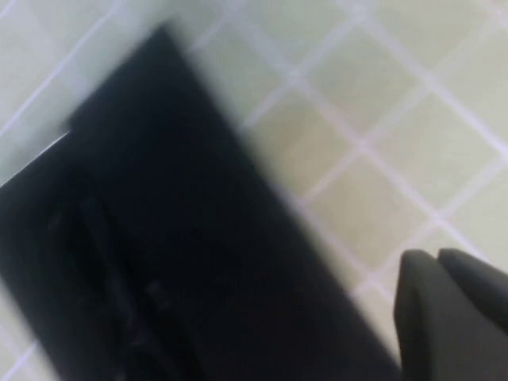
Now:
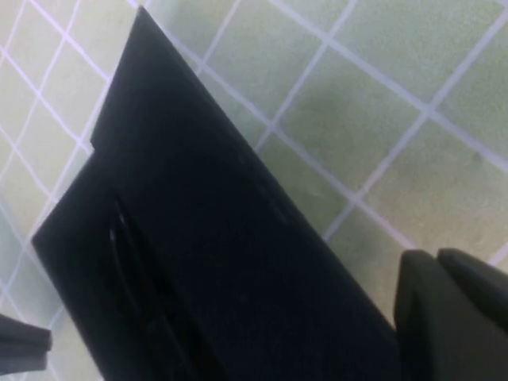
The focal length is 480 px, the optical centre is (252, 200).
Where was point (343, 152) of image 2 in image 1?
[279, 167]
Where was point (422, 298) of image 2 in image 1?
on the gripper
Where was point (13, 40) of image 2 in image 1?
out of view
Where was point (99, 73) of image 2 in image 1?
[23, 58]
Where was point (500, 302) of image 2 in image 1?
on the gripper
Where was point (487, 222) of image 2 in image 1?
[385, 230]
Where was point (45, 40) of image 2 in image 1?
out of view
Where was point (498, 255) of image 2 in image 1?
[392, 254]
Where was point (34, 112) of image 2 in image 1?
out of view
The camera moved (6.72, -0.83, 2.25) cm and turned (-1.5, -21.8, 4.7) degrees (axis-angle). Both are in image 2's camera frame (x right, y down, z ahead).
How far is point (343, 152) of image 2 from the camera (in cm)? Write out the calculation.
In image 1: (279, 167)
Lens distortion: small
With the camera's turn undone = (279, 167) rotated by (1.5, 21.8, -4.7) degrees = (472, 140)
Parallax in x = 472 - 343 = 129 px
Pixels from centre = 472 - 252 = 220 px
Depth = (focal length * move right - pixels from centre * move ahead) / parallax = (480 * 6.72 - 220 * 2.25) / 129 = (3225.6 - 495) / 129 = 2730.6 / 129 = 21.2 cm
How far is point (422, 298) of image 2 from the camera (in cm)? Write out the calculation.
In image 1: it moves with the camera, so can't triangulate
Depth: about 9.7 cm
